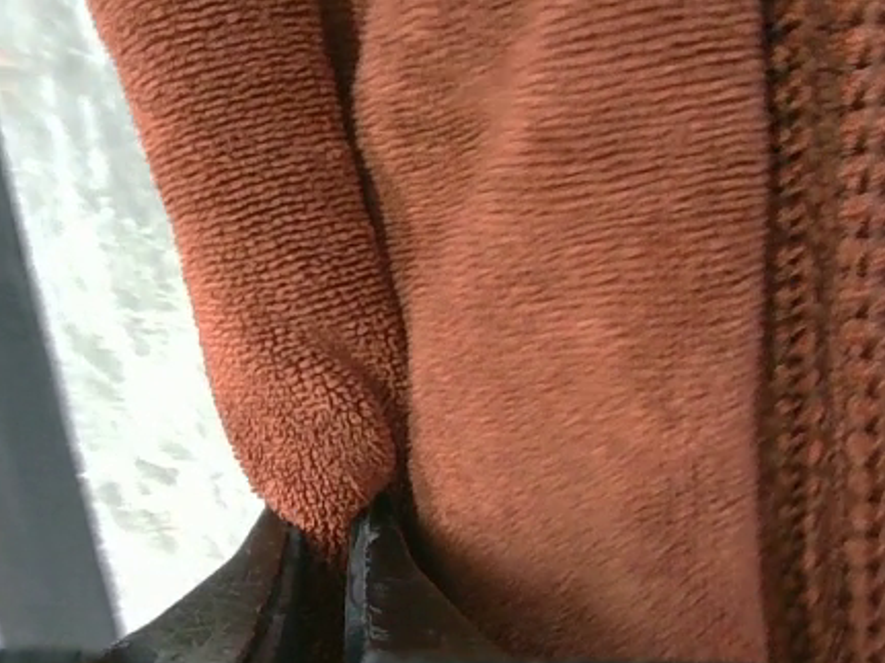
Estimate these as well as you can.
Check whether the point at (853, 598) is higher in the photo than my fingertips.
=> no
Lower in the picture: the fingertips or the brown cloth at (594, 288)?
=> the fingertips
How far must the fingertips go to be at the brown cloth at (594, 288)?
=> 7.1 cm
